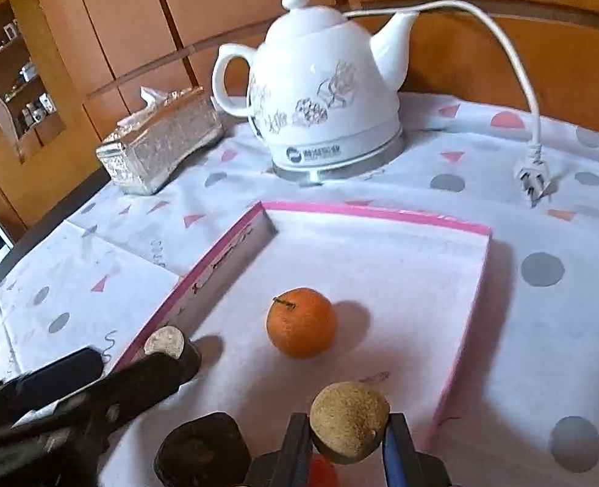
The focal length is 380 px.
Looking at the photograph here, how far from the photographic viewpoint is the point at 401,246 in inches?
10.10

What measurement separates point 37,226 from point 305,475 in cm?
82.7

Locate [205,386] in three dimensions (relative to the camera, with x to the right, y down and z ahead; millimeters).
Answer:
(-60, 85, 215)

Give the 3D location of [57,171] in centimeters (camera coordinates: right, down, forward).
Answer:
(-163.9, -57.5, 214.1)

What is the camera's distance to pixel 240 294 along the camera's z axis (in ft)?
0.90

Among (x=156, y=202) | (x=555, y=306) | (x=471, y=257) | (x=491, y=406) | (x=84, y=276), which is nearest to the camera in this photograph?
(x=491, y=406)

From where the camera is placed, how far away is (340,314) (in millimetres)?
229

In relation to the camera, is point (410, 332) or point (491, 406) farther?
point (410, 332)

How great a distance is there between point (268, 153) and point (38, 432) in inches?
16.86

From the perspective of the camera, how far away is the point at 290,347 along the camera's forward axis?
196 millimetres

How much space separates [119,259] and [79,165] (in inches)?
91.10

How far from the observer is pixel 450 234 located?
229 millimetres

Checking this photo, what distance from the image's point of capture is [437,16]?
34.3cm

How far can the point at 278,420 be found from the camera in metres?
0.18

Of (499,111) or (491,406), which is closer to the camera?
(491,406)

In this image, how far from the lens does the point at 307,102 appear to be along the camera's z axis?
0.33 meters

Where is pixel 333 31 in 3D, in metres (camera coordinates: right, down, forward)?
(0.025, -0.203, 0.315)

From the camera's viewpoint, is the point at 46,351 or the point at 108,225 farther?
the point at 108,225

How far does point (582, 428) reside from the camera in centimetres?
12.7

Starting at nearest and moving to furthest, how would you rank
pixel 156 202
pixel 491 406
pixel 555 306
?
pixel 491 406 → pixel 555 306 → pixel 156 202

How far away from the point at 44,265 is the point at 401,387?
550 millimetres

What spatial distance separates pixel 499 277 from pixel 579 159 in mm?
208

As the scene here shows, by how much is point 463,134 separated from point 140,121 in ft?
1.40
